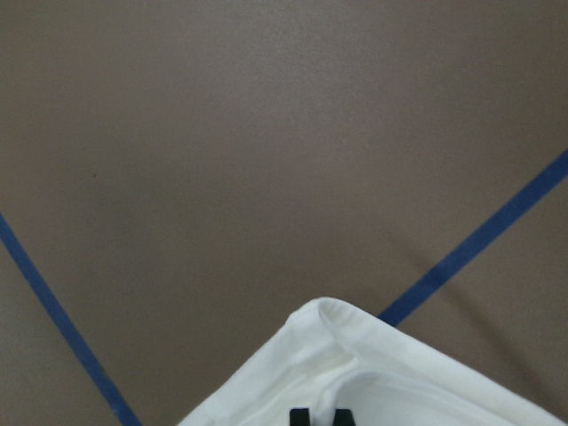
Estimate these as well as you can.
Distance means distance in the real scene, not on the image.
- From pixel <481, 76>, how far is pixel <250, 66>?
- 135 millimetres
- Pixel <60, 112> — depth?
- 283 millimetres
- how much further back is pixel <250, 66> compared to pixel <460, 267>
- 40 millimetres
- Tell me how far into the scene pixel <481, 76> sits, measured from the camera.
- 230 millimetres
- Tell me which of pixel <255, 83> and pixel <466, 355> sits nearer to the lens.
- pixel <466, 355>
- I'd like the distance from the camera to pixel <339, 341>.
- 217 millimetres
